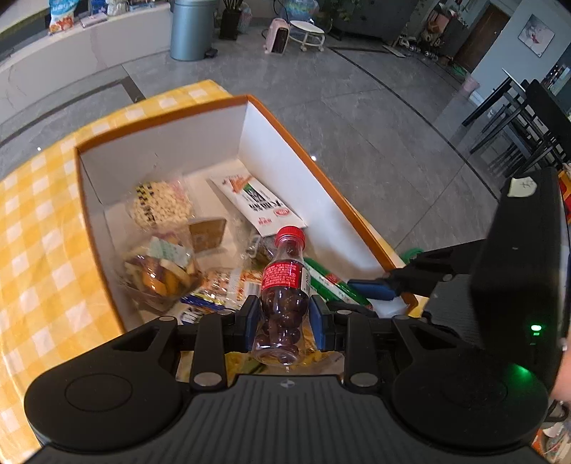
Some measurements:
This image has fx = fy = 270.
**Question:** If I'm looking through this camera, how far away is the spot at <145, 137> in inches? A rough figure will do.
**Answer:** Somewhere near 9 inches.

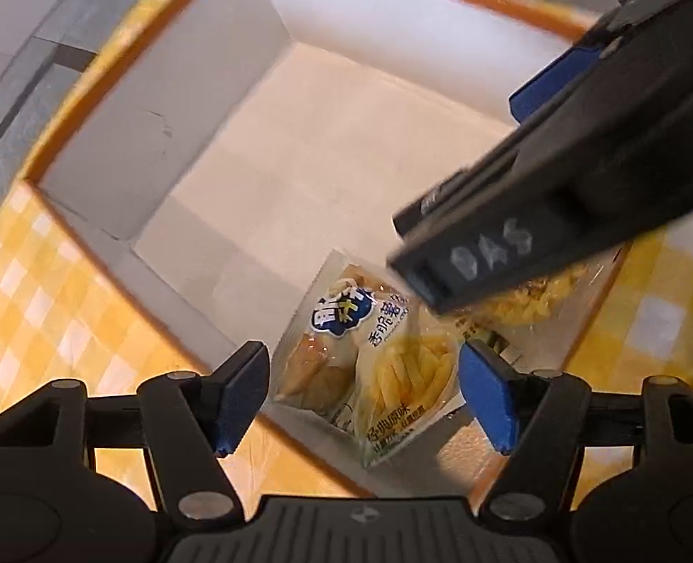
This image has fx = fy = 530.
**Question:** If I'm looking through this camera, how far away is the spot at <294, 290> in inches? A rough figure will do.
**Answer:** Somewhere near 12 inches.

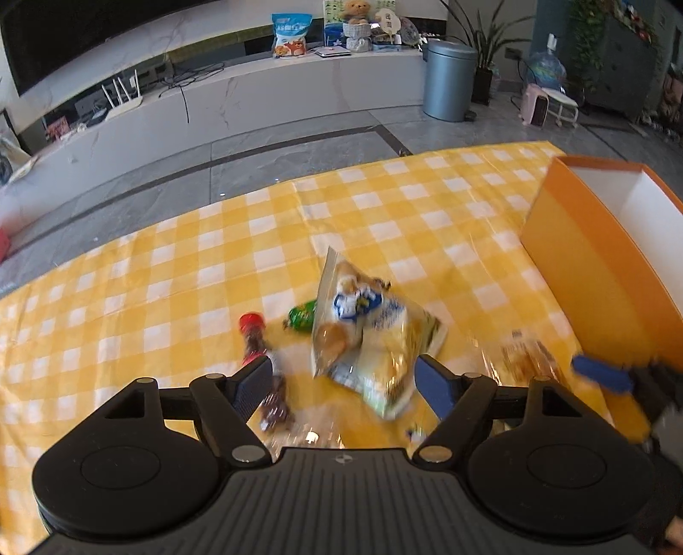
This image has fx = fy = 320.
**Question:** If I'm looking through this camera, how far away is the spot at <129, 72> in inches? A rough figure will do.
**Answer:** Somewhere near 40 inches.

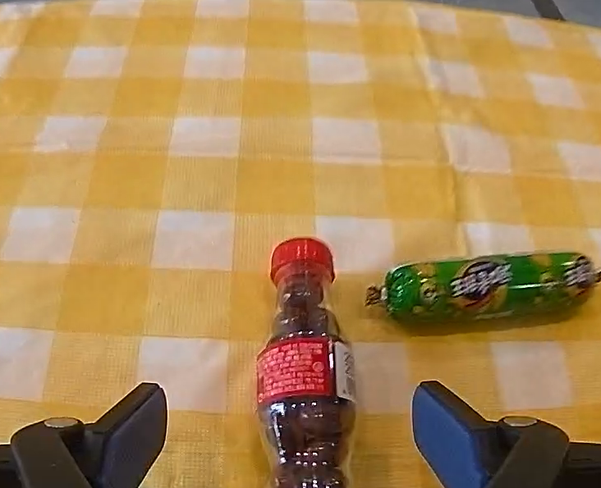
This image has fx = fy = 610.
**Question:** If I'm looking through this camera, how far away is the spot at <233, 334> in inches? A rough figure will do.
**Answer:** Somewhere near 8 inches.

